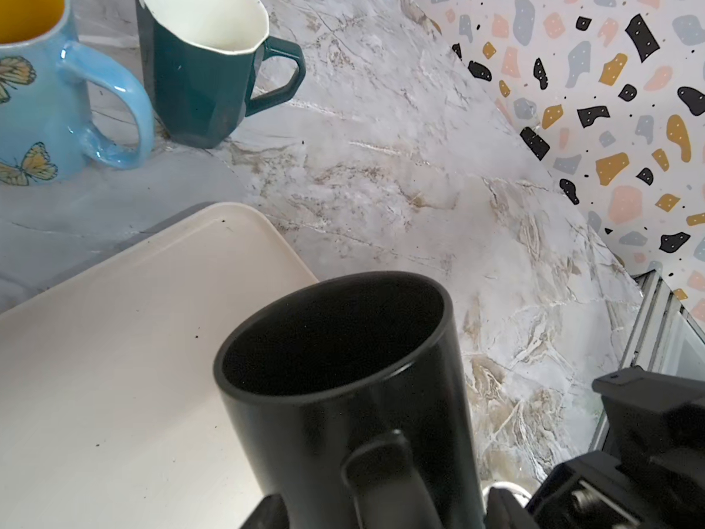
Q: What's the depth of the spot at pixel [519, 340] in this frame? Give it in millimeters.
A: 439 mm.
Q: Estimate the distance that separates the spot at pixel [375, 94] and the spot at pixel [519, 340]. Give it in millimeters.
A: 331 mm.
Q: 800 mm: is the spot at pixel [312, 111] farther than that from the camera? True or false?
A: False.
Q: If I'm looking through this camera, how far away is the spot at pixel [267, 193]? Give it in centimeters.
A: 38.5 cm.
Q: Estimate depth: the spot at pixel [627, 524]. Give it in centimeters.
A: 9.5 cm.
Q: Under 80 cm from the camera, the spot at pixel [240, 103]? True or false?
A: True.
